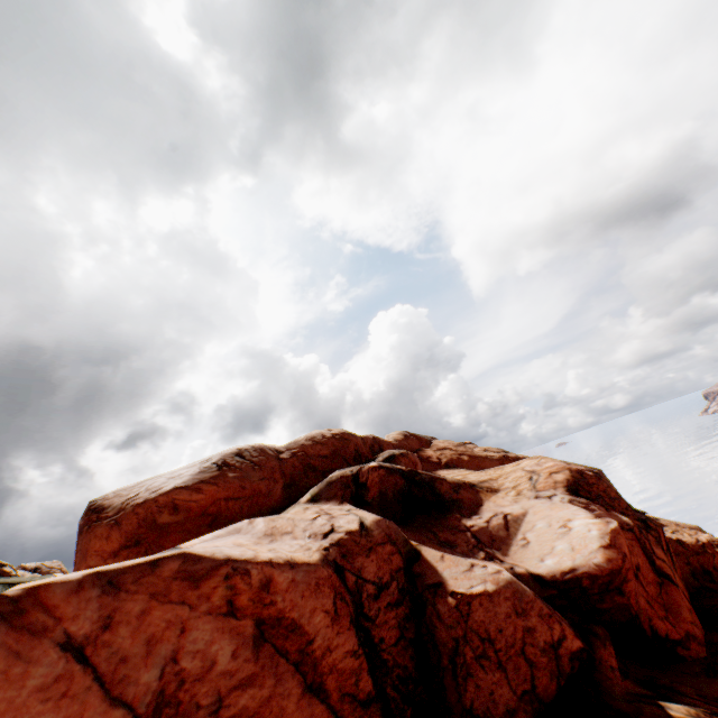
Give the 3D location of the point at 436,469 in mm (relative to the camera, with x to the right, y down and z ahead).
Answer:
(7323, 10379, 33719)

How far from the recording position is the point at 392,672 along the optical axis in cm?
1305

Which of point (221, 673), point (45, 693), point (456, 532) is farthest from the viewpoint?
point (456, 532)

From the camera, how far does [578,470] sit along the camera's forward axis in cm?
2364

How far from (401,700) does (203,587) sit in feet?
26.7

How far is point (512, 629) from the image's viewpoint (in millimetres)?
13102

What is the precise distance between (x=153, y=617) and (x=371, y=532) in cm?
918

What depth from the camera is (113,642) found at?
31.0 feet

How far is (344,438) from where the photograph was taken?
29.5 metres

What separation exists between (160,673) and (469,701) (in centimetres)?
982

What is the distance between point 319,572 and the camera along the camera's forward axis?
44.5 ft

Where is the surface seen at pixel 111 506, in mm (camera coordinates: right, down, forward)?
(-14998, 8944, 21766)

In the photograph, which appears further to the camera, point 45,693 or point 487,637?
point 487,637

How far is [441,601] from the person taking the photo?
1413 centimetres

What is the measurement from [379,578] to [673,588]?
14.4 meters

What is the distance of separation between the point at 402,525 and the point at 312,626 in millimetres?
8873

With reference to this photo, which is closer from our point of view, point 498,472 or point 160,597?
point 160,597

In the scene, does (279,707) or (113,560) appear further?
(113,560)

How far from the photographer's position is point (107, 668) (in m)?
8.96

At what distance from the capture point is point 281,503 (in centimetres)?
2455

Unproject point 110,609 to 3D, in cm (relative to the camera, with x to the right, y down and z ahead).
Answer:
(-687, 693, 992)

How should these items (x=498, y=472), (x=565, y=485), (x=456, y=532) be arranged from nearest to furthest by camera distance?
(x=456, y=532) < (x=565, y=485) < (x=498, y=472)

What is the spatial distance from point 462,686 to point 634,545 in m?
11.5
